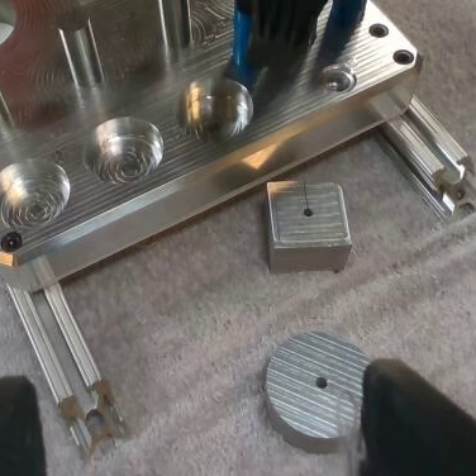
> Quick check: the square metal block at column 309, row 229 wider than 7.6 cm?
No.
